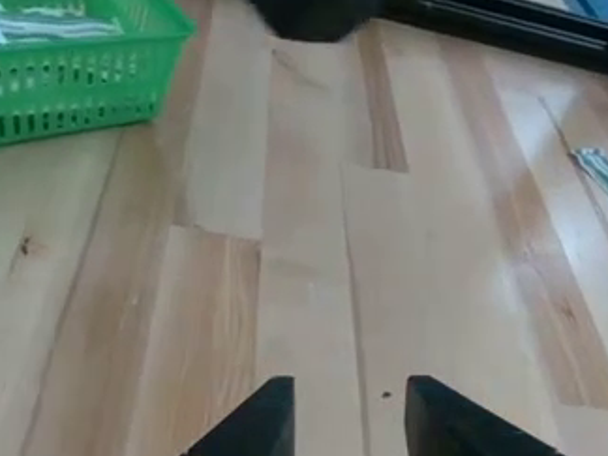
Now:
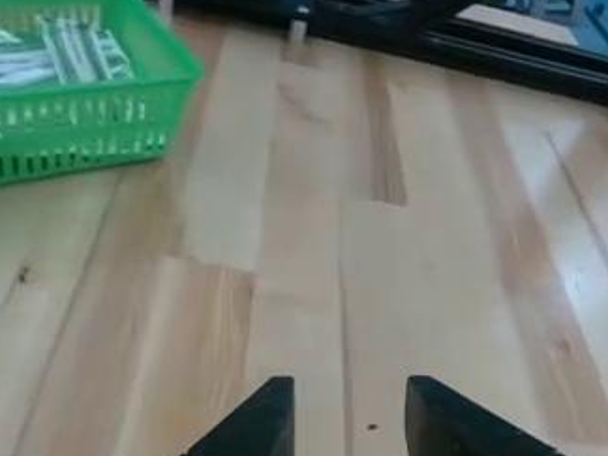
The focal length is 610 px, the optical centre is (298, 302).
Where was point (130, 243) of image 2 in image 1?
[132, 211]
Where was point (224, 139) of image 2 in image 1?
[221, 105]
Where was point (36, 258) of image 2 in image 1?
[36, 226]
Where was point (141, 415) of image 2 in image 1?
[155, 387]
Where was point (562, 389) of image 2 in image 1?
[567, 354]
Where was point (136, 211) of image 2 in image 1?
[136, 179]
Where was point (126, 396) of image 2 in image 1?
[139, 369]
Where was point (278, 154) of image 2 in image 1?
[277, 120]
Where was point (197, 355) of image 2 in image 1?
[208, 326]
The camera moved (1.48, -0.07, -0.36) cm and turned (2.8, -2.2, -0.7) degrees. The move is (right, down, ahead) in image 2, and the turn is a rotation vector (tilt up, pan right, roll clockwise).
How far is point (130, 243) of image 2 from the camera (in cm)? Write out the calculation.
Same point in image 1: (132, 211)
Lens distortion: small
With the camera's turn undone = (132, 211) rotated by (-2.8, 2.2, 0.7) degrees = (159, 240)
Shift in x = 159 − 130 = 29 px
Pixels from centre = 159 − 298 = -139 px
Depth = (focal length × move right − pixels from centre × move ahead) ÷ shift = (610 × 1.48 − (-139) × (-0.36)) ÷ 29 = (902.8 − 50.04) ÷ 29 = 852.76 ÷ 29 = 29.4 cm
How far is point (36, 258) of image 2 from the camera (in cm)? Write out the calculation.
Same point in image 1: (36, 226)
Lens distortion: small
With the camera's turn undone = (36, 226) rotated by (-2.8, 2.2, 0.7) degrees = (65, 254)
Shift in x = 65 − 36 = 29 px
Pixels from centre = 65 − 298 = -233 px
Depth = (focal length × move right − pixels from centre × move ahead) ÷ shift = (610 × 1.48 − (-233) × (-0.36)) ÷ 29 = (902.8 − 83.88) ÷ 29 = 818.92 ÷ 29 = 28.2 cm
